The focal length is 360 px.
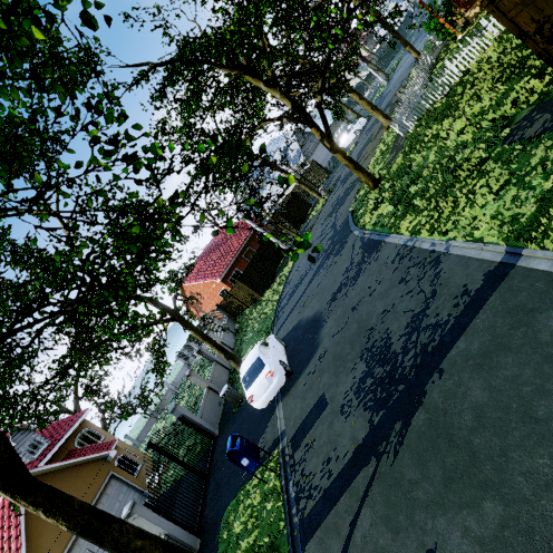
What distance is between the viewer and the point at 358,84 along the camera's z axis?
77982 millimetres

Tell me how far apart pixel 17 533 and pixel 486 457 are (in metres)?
14.4

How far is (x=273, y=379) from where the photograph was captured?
12.0 m

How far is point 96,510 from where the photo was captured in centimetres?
607

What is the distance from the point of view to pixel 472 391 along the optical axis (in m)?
5.64

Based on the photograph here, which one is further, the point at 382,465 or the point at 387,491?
the point at 382,465

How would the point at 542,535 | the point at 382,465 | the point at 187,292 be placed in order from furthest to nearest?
the point at 187,292, the point at 382,465, the point at 542,535

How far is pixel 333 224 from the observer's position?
76.0 ft

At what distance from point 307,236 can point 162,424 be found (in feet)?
116

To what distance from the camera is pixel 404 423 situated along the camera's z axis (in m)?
6.42

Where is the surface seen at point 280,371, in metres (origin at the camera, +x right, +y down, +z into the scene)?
(0.09, 3.34, 12.19)

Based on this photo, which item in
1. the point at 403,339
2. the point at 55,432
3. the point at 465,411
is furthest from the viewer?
the point at 55,432

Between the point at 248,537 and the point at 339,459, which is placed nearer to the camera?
the point at 339,459

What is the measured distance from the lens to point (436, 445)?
217 inches

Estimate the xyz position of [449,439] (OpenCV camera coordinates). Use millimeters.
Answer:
(2579, 2471, 5392)

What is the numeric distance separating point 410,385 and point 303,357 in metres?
6.24

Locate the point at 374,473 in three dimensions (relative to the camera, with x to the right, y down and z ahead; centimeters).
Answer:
(171, 351, 624)

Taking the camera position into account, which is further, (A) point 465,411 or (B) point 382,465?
(B) point 382,465

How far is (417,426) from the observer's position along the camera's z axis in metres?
6.10

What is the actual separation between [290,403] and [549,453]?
7.96m

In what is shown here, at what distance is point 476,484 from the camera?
461 centimetres

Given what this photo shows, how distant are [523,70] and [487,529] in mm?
12235

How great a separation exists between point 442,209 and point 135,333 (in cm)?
912
